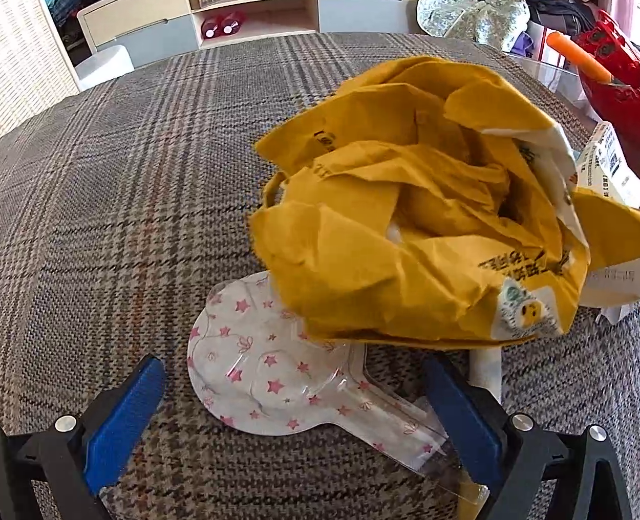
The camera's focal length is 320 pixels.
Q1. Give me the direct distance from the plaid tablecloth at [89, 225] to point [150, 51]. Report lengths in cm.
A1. 132.9

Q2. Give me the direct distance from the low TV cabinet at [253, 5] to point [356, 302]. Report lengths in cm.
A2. 157.9

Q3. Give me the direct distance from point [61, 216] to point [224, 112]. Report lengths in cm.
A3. 13.8

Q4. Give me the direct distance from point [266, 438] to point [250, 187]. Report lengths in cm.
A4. 12.3

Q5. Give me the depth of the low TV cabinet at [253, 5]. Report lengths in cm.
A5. 107.7

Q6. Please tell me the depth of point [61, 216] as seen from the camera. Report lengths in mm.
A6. 158

